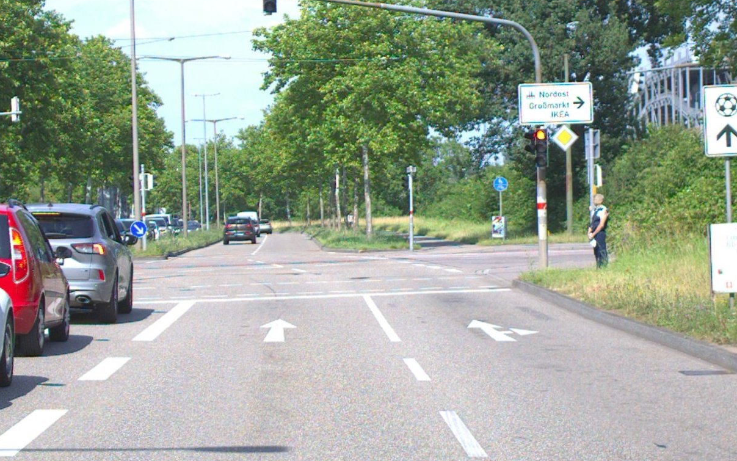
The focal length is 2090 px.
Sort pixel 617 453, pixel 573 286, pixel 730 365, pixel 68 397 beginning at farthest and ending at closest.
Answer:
pixel 573 286, pixel 730 365, pixel 68 397, pixel 617 453

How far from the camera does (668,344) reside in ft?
79.1

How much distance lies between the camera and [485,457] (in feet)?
42.8

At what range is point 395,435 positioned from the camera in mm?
14440

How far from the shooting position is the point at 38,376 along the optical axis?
18.9 meters

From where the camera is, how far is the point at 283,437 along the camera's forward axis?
14185 mm

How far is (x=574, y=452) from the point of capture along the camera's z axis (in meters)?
13.4

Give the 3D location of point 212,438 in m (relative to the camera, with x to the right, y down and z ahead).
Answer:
(-1.05, 1.39, 14.13)

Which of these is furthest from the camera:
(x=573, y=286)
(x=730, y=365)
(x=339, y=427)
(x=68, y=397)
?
(x=573, y=286)

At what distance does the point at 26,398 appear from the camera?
669 inches

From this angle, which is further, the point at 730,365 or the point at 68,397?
the point at 730,365

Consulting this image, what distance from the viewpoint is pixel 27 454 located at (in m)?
13.1

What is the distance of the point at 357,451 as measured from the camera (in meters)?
13.4

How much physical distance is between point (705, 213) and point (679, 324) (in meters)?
18.0

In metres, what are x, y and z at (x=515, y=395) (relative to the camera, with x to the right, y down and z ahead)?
(1.22, 1.37, 17.39)

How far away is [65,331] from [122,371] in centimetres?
640

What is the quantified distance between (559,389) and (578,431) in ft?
11.6

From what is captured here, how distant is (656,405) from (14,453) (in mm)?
5843

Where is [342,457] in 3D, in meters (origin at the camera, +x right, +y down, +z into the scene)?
(-0.16, 1.40, 13.01)

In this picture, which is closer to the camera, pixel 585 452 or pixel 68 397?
pixel 585 452

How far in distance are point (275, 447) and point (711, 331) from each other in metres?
10.9

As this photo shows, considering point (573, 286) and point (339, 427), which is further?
point (573, 286)

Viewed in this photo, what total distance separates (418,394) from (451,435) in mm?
3278
